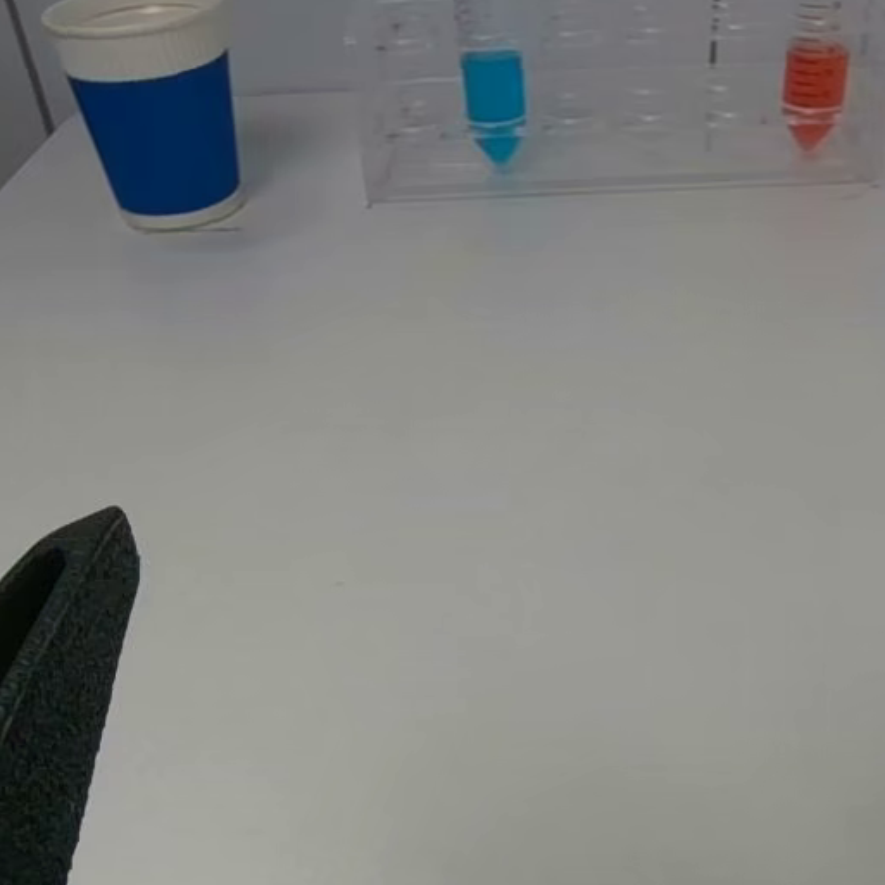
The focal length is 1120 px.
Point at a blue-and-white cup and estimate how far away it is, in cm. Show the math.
Pixel: (137, 30)
Edges: (81, 112), (232, 99)
Apparent size = sqrt((232 - 81)**2 + (112 - 99)**2) = 152 px
True size ~ 6.6 cm
Distance from the camera = focal length * true size / apparent size = 1120 * 6.6 / 152 = 48.6 cm
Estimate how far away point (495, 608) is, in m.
0.310
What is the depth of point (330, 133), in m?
0.620
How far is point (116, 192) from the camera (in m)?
0.525
